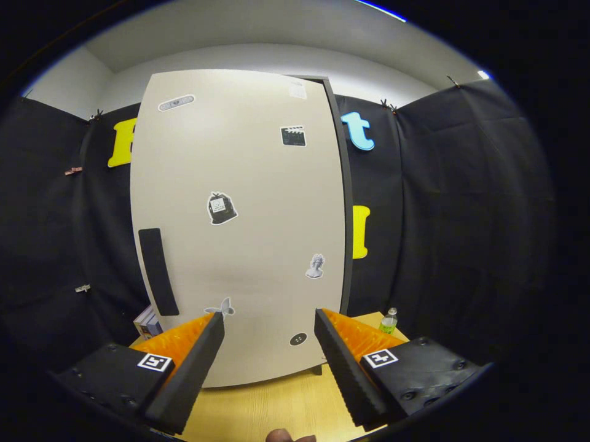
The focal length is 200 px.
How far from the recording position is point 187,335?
0.302 ft

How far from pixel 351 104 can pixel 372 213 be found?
711mm

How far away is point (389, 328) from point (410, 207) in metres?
0.722

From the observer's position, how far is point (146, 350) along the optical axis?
62 millimetres

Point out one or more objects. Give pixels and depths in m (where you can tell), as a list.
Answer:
- shoe cabinet door [238,227]
- small bottle [389,321]: 0.532 m
- light wooden table [269,408]
- dark handle strip [158,271]

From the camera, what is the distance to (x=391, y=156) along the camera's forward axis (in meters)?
0.973

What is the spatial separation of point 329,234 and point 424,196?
84.6 cm

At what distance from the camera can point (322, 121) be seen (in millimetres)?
315

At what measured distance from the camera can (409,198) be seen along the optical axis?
97.3cm

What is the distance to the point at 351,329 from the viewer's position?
10.7cm

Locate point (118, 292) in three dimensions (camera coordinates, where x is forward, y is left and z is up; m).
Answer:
(0.613, 0.818, -0.385)

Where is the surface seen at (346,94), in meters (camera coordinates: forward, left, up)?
(0.936, -0.333, 0.856)

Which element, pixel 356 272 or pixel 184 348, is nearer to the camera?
pixel 184 348

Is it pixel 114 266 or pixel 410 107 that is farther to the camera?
pixel 410 107

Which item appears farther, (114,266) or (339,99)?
(339,99)

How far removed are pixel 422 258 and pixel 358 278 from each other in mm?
369

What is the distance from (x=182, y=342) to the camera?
0.082 meters

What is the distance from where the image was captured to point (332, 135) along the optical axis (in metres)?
0.325
